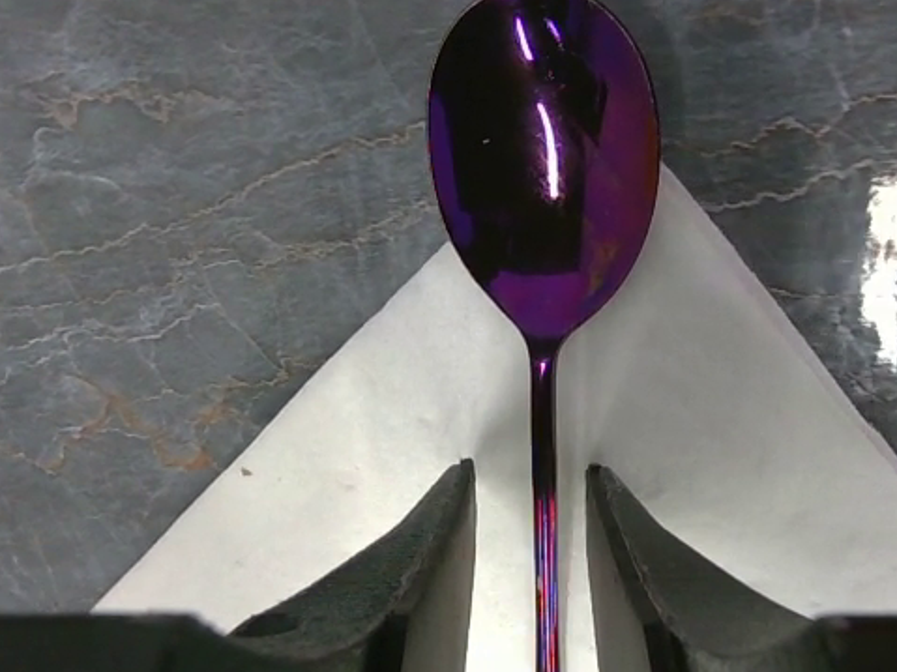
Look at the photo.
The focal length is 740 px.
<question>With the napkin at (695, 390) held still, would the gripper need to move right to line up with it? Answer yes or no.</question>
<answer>Yes.</answer>
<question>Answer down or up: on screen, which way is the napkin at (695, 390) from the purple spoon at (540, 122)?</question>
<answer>Down.</answer>
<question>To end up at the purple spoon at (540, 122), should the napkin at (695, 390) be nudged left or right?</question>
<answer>Left.</answer>
